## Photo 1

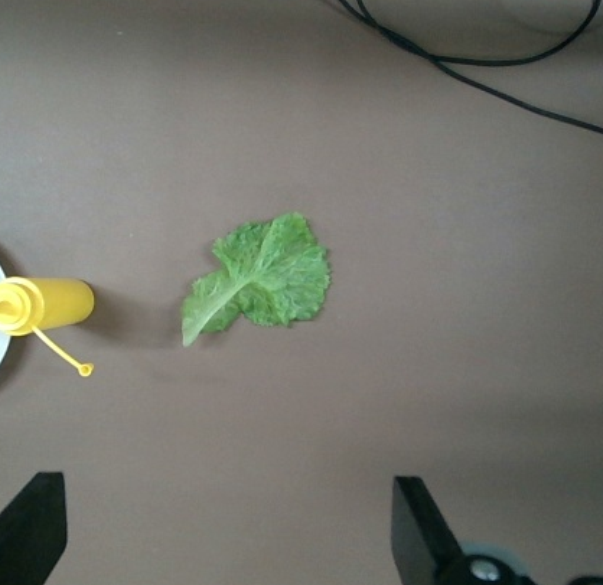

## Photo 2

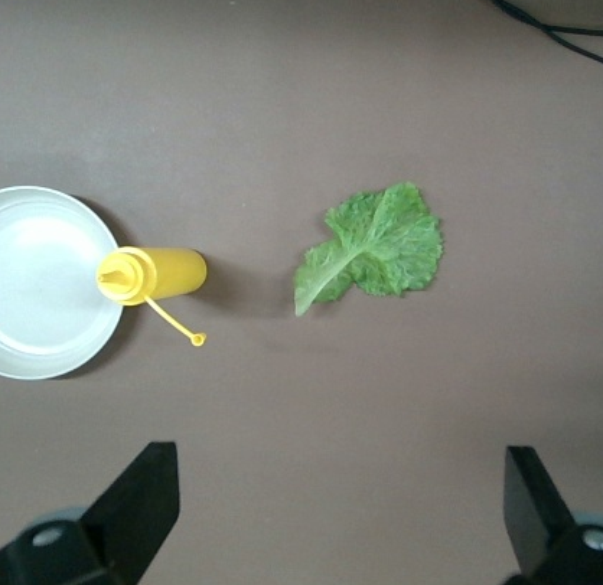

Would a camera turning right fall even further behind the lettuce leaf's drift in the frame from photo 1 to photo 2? no
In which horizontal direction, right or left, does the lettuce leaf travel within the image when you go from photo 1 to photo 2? right
